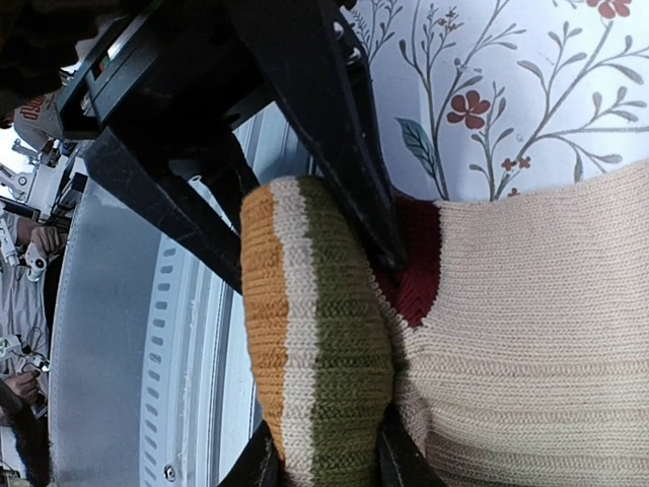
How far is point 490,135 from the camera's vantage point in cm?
9.9

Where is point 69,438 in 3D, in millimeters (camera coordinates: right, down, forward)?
(-317, 244, 296)

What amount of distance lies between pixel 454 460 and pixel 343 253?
6.5 cm

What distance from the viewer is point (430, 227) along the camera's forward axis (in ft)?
0.327

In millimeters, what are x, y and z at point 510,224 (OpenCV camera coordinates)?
(51, -5, 86)

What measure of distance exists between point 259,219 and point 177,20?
0.180 feet

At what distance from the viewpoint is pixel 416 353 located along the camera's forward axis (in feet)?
0.281

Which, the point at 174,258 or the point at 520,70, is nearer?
the point at 520,70

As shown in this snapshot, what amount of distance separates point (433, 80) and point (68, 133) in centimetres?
13.1

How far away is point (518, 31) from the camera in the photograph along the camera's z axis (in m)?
0.098

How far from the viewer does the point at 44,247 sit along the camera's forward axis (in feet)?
2.116

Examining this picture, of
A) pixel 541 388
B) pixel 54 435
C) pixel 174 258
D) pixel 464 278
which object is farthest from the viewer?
pixel 54 435

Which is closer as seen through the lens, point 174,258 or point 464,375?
point 464,375

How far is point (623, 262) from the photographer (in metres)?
0.063

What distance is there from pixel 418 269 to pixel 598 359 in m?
0.055

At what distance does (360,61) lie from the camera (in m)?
0.105

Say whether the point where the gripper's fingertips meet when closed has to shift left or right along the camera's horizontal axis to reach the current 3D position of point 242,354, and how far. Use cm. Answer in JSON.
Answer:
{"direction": "left", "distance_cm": 3.8}

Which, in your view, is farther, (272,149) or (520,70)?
(272,149)

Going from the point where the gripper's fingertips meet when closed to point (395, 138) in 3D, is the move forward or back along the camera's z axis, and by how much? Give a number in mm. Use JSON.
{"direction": "forward", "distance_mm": 28}

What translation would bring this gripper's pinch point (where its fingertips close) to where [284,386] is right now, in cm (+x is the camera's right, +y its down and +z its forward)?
(-1.0, -2.1, -2.4)

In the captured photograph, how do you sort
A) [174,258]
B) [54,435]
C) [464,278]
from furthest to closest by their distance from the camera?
[54,435]
[174,258]
[464,278]

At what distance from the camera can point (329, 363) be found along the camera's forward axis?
0.071m

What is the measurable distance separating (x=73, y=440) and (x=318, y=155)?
441mm

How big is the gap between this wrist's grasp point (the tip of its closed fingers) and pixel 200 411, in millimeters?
90

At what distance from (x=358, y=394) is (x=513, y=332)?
0.042 metres

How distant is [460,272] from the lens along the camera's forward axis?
0.296 feet

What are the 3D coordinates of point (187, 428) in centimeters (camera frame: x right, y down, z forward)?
(-7.2, 9.7, 15.1)
